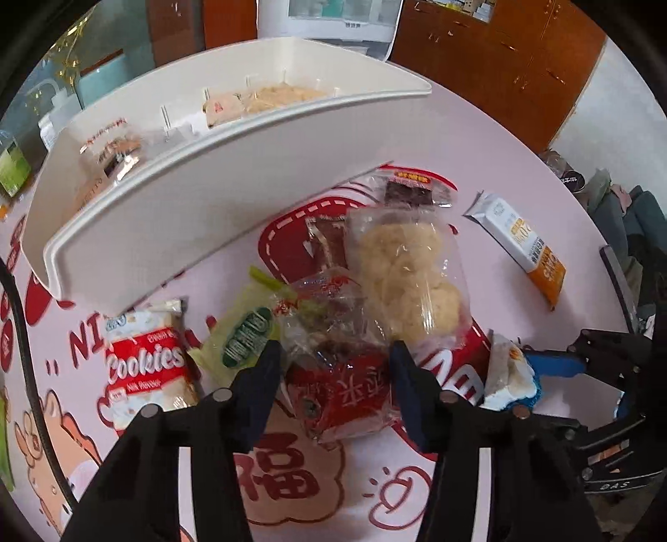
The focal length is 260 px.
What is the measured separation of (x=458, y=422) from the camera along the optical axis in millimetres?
62

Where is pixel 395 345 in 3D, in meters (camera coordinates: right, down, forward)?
(0.028, 0.028, 0.108)

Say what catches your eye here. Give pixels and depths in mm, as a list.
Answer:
- green packet [246, 334]: 127 mm
- white bin [209, 199]: 121 mm
- red packet [346, 399]: 95 mm
- desk [486, 156]: 275 mm

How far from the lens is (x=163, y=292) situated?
0.15 metres

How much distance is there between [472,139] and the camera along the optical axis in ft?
0.96

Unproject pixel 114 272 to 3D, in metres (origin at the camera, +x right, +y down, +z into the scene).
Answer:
(-0.119, -0.005, 0.103)

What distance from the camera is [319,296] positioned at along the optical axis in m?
0.11

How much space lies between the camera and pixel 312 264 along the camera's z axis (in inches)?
6.59

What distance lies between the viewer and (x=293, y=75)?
26.5cm

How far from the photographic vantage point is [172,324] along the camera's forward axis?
12.4cm

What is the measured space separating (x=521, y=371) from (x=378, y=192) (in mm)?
172

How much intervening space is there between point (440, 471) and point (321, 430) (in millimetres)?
59

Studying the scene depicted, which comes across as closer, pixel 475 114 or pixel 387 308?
pixel 387 308

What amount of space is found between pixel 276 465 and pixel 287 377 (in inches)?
2.35

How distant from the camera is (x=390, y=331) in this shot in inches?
4.47

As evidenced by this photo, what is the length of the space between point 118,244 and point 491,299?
0.25 m

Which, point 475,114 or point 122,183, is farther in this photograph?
point 475,114

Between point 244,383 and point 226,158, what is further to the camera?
point 226,158
